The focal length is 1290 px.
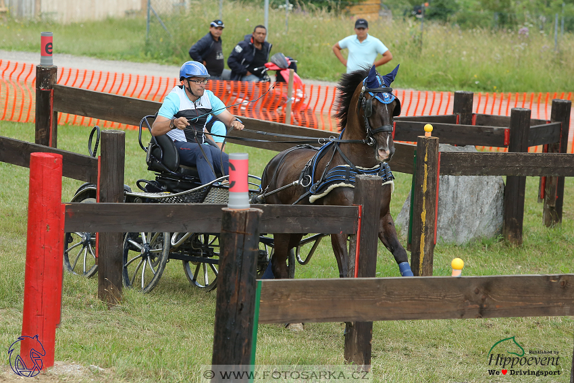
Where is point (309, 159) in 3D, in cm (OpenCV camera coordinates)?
(18, -26, 1044)

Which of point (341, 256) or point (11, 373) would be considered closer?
point (11, 373)

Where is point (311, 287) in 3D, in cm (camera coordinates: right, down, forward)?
(11, 41, 552)

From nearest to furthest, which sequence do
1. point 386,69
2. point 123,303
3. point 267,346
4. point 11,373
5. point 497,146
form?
1. point 11,373
2. point 267,346
3. point 123,303
4. point 497,146
5. point 386,69

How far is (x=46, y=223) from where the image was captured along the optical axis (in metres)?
6.72

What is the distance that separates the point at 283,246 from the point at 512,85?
26.8 metres

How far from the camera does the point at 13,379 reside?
260 inches

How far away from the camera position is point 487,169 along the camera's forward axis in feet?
38.5

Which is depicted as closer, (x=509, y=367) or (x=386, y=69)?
(x=509, y=367)

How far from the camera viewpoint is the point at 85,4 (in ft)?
166

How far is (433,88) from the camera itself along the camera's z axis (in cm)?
3547

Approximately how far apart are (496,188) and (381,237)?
230 inches

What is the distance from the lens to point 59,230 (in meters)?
6.87

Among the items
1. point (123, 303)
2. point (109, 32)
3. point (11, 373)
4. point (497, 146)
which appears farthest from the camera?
point (109, 32)

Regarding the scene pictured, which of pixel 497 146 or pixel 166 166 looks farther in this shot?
pixel 497 146

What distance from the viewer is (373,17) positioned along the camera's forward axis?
65.4 m

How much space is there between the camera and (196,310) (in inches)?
409

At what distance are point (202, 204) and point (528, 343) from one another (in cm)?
340

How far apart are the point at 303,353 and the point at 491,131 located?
21.8ft

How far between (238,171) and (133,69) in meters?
29.8

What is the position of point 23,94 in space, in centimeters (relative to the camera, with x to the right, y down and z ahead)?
(-502, -185, 2461)

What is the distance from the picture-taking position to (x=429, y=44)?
40.2m

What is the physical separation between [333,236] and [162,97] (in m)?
17.8
